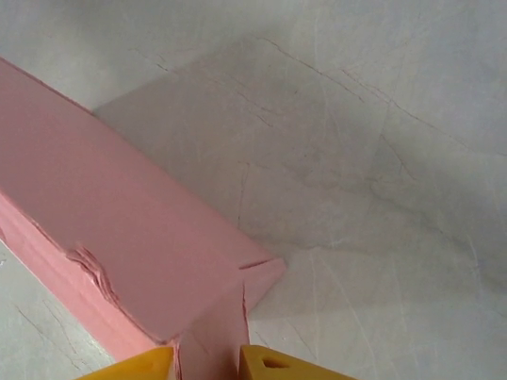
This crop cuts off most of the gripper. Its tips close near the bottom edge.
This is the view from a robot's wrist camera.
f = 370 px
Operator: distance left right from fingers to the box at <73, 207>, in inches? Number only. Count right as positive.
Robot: -1.5
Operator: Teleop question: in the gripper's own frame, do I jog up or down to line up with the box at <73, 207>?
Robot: up
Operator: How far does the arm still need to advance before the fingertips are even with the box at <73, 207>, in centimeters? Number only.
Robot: 2.7
